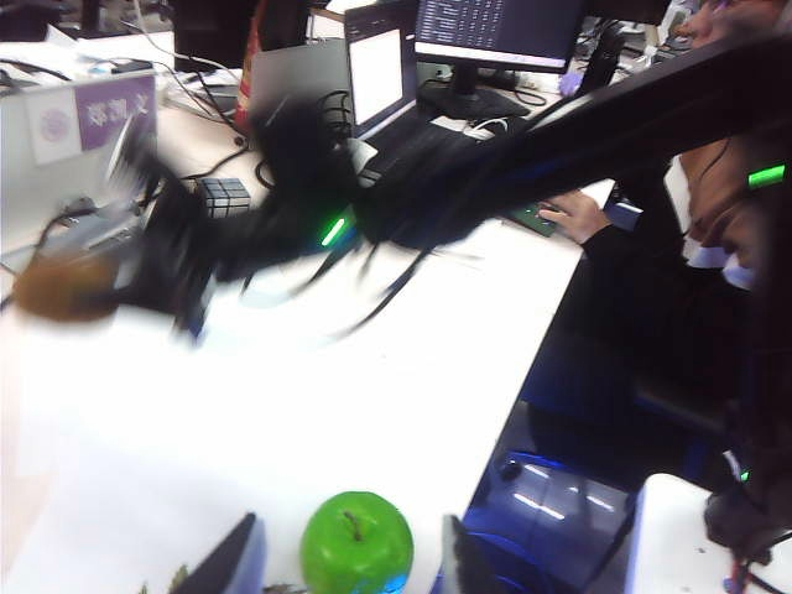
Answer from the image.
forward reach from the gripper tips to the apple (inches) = 7.2
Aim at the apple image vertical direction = down
